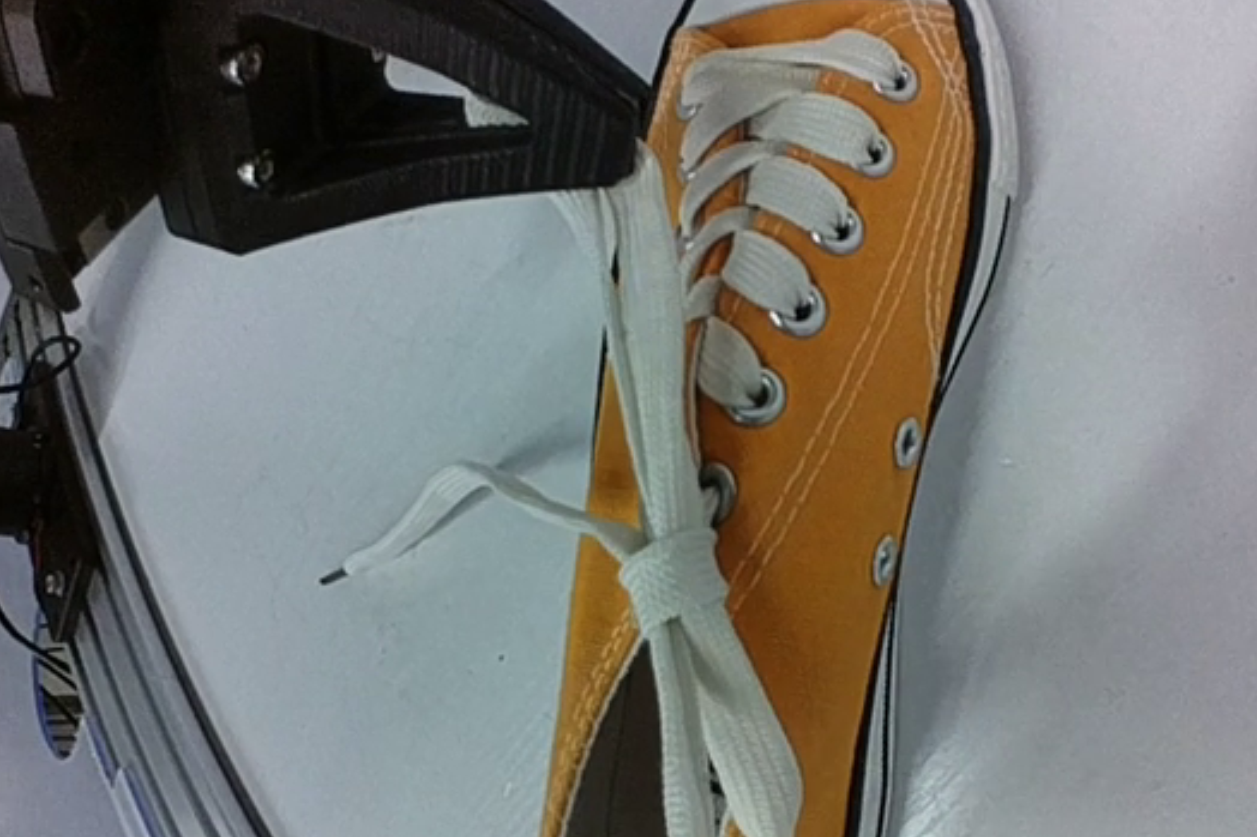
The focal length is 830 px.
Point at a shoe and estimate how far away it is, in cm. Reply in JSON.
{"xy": [828, 161], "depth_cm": 13.3}
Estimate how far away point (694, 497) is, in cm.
11.5
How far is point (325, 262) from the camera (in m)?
0.281
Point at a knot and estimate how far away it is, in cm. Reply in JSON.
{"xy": [672, 576], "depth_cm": 11.0}
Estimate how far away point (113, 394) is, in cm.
37.3
